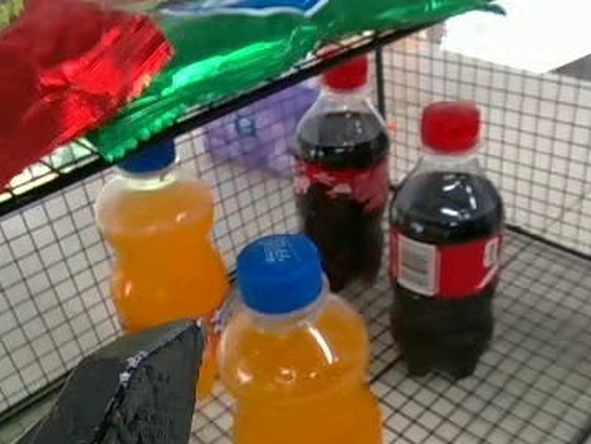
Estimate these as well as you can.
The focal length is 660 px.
Operator: For point (128, 118) and the orange bottles at (302, 421), whose distance to the camera is larger? Reply in plain English.
Robot: The orange bottles at (302, 421), by depth.
Operator: For point (2, 128) and point (359, 281), whose distance to the camera is larger? Reply in plain English.
Robot: Point (359, 281), by depth.
Operator: For point (352, 85) and point (133, 356), whose distance to the camera is larger? Reply in plain English.
Robot: Point (352, 85), by depth.
Operator: For point (205, 40) and point (492, 368), whose distance to the camera is larger? Reply in plain English.
Robot: Point (492, 368), by depth.
